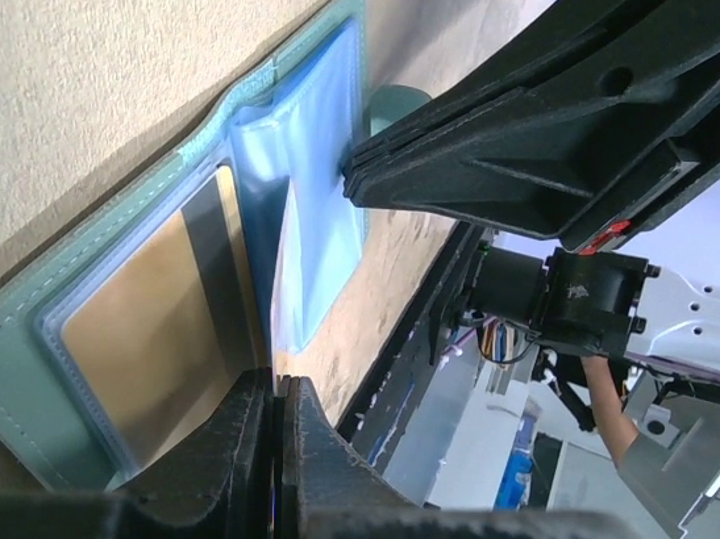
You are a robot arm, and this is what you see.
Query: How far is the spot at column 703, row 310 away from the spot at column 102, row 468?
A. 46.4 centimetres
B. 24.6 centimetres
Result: A. 46.4 centimetres
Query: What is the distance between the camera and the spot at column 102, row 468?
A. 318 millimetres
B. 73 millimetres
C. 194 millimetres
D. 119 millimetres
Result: D. 119 millimetres
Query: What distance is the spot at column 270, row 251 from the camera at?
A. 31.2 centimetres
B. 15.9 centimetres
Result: B. 15.9 centimetres
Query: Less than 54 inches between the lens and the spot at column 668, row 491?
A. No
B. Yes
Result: B. Yes
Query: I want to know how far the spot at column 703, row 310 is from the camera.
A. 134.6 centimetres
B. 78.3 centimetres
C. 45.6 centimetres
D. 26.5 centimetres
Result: C. 45.6 centimetres
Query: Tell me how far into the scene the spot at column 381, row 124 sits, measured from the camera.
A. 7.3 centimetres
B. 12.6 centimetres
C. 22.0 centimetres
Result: C. 22.0 centimetres
